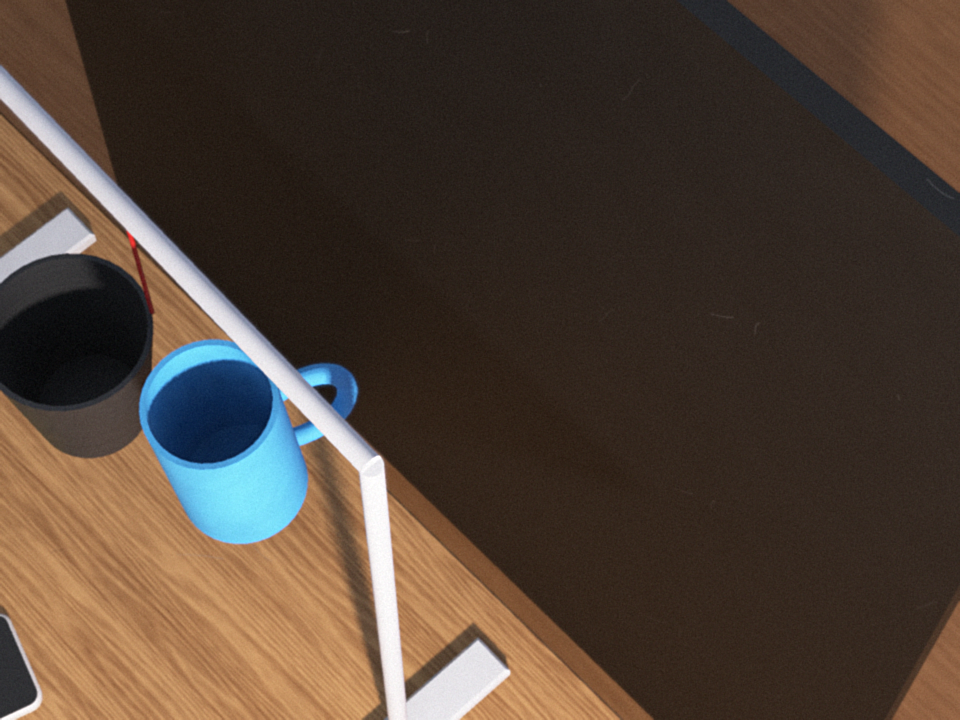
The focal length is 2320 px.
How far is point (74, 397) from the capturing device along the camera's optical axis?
1.289 metres

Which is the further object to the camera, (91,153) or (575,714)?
(91,153)

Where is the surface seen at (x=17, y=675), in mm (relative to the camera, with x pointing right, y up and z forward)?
(-293, -200, 1470)

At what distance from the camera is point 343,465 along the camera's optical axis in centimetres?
154.1

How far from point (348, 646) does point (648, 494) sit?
0.444 meters

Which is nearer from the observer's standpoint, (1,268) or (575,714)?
(575,714)

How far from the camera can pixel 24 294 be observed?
1234mm

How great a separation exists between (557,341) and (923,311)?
521mm

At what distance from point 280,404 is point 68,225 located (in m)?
0.563

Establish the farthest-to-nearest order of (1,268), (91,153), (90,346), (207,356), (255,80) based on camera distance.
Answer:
(91,153) > (255,80) > (1,268) > (90,346) > (207,356)

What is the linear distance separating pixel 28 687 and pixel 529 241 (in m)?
0.491

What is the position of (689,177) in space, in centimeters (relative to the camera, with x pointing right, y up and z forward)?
(12.8, 11.2, 141.9)

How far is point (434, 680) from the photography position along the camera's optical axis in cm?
146.5

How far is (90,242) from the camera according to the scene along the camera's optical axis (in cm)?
160.6

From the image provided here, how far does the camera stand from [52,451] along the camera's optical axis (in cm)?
154.5

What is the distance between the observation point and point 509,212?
5.531 ft

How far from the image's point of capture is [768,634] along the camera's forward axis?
6.137 feet

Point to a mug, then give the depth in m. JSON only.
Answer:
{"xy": [220, 423], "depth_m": 1.180}
